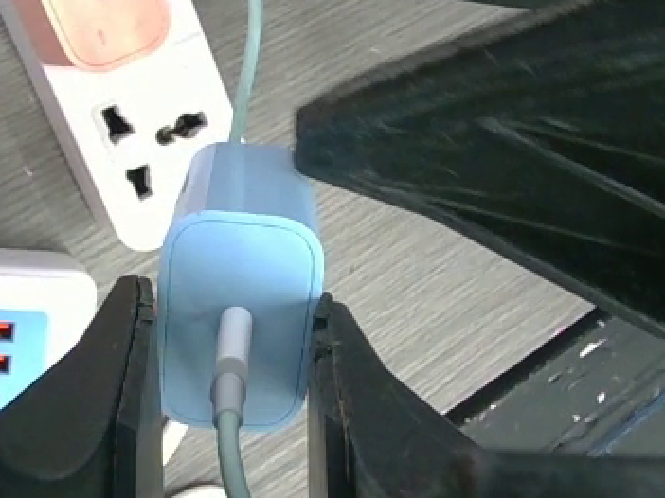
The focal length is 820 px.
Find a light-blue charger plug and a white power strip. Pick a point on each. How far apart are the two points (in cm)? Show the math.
Light-blue charger plug: pixel (243, 252), depth ≈ 13.4 cm
White power strip: pixel (125, 91), depth ≈ 24.1 cm
Gap across the image ≈ 5.6 cm
Depth gap = 24.1 − 13.4 = 10.7 cm
Total distance = √(gap across the image² + depth gap²) = √(5.6² + 10.7²) = 12.1 cm
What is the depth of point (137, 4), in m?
0.20
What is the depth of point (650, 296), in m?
0.14
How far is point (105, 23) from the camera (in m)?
0.19
